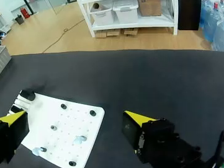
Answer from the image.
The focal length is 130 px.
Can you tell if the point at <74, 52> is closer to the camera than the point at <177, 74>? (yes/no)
No
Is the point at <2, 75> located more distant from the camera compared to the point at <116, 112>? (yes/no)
Yes
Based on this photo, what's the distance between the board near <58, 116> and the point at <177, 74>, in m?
About 0.316 m
